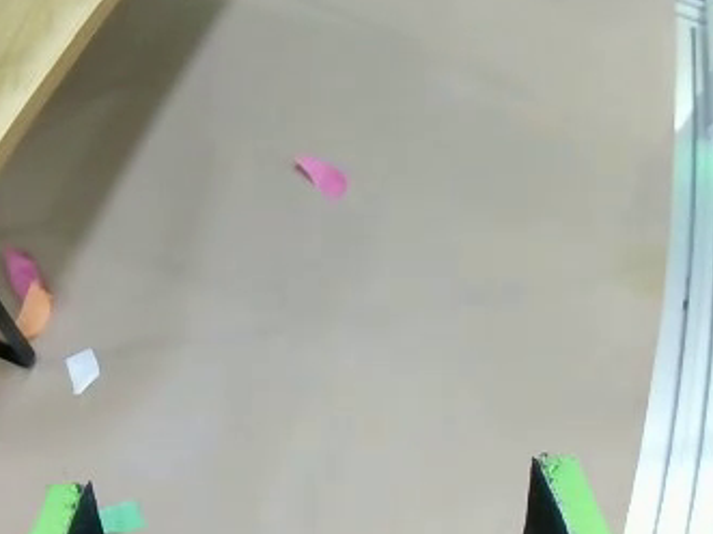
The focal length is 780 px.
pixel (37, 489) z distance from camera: 439 mm
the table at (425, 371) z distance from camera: 501 mm
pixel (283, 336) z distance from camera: 506 mm
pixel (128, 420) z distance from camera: 469 mm
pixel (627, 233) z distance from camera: 568 mm
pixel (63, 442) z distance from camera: 457 mm
